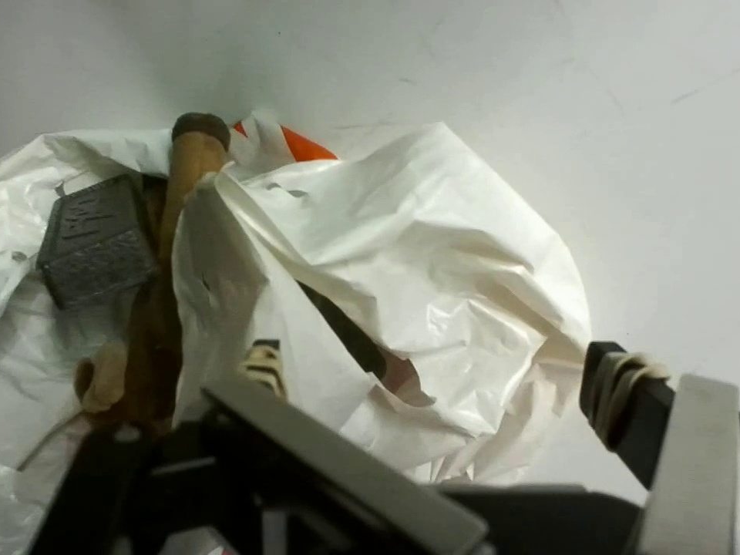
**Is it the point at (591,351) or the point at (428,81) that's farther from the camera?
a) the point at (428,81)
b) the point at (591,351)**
a

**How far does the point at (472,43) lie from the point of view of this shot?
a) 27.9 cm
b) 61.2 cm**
a

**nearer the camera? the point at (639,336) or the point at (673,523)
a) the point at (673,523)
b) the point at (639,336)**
a

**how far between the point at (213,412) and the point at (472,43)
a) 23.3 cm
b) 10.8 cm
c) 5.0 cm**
a

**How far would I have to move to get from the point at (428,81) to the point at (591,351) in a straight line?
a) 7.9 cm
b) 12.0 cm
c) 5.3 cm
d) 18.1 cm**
d

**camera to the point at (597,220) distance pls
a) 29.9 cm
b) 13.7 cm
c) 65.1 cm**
a

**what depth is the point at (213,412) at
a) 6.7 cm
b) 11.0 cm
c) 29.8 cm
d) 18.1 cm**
b

